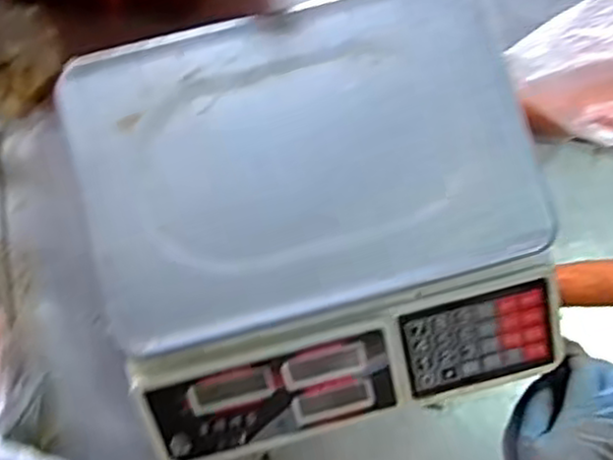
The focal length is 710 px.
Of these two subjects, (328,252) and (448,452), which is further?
(448,452)

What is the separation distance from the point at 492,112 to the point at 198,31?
0.746 feet

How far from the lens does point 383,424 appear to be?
0.60 meters

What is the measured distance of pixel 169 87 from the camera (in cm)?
52.9

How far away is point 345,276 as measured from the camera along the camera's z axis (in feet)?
1.74

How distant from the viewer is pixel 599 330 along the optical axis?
640mm

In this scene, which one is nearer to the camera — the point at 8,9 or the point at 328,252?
the point at 328,252

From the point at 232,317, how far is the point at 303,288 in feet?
0.18

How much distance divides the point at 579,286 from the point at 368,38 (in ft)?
0.84

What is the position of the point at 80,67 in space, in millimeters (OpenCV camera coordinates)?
(-165, -118, 522)

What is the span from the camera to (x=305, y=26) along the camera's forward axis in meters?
0.54

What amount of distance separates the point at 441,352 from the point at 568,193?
190mm

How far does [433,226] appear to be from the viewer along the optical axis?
0.53m

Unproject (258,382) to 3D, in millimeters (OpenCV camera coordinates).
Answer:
(-35, 113, 529)

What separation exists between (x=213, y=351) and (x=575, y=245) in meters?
0.32

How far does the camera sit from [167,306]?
0.51m

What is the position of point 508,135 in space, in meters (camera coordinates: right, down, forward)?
(0.148, -0.069, 0.521)

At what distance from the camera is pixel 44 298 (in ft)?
2.04

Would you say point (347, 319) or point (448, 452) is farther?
point (448, 452)

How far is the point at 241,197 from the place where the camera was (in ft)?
1.74

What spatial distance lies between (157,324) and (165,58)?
0.20 m
